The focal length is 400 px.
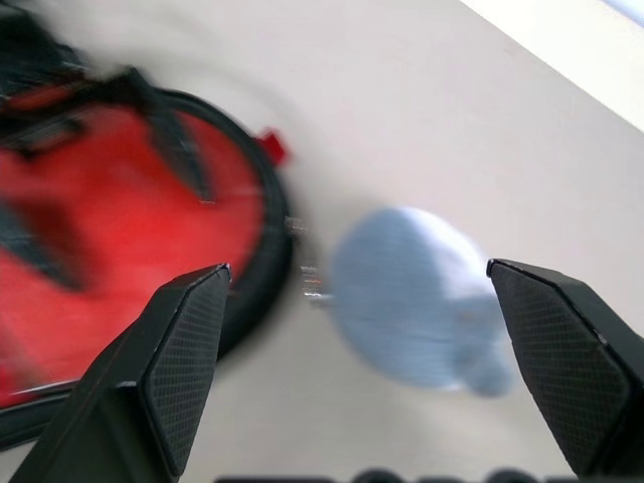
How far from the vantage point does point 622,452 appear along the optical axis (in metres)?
0.06

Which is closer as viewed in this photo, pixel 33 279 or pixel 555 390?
pixel 555 390

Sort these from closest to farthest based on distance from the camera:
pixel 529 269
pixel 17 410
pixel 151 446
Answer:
pixel 151 446 < pixel 529 269 < pixel 17 410

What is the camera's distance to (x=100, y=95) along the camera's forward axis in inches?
7.86

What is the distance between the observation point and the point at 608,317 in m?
0.07

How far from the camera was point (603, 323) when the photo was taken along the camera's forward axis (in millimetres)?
68

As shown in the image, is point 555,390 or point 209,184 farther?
point 209,184

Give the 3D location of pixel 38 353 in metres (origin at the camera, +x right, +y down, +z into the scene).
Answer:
(-0.116, 0.047, 0.164)

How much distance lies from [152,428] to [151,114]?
0.575ft

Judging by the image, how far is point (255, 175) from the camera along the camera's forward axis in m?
0.23

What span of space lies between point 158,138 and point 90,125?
0.04m

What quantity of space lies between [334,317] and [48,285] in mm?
137

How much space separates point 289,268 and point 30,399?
4.93 inches

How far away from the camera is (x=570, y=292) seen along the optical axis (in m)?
0.07

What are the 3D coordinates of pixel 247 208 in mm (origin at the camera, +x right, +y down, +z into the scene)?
(-38, -17, 215)

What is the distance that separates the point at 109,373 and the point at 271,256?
0.15 metres

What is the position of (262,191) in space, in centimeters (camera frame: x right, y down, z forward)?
(-3.1, -2.8, 22.2)

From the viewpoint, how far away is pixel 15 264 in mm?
170

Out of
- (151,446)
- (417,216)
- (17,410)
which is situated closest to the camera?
(151,446)

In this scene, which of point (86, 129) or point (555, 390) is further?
point (86, 129)

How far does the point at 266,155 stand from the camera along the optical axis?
238mm

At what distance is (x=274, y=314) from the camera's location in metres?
0.21
